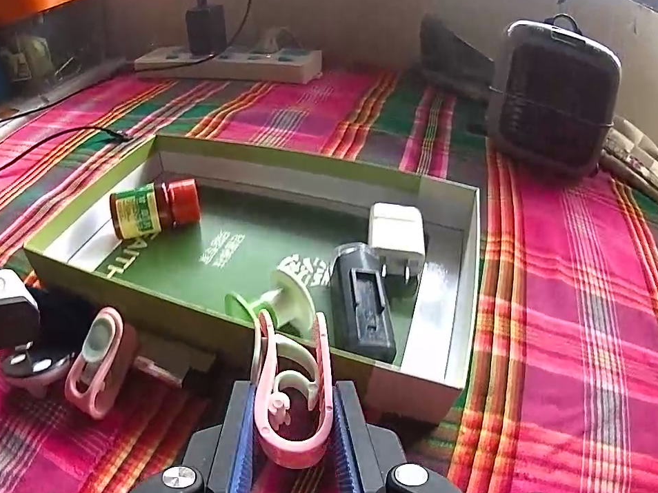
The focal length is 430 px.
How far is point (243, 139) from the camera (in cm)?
36.3
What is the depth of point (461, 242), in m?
0.258
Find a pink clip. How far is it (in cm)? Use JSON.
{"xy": [295, 399], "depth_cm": 11.9}
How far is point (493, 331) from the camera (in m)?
0.212
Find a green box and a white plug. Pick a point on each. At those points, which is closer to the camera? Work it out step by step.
Green box: pixel (471, 268), depth ≈ 20.9 cm
White plug: pixel (395, 234), depth ≈ 23.5 cm
Comparison: 20.9 < 23.5
Closer to the camera: green box
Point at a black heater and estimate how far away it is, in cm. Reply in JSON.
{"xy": [557, 96], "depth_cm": 28.2}
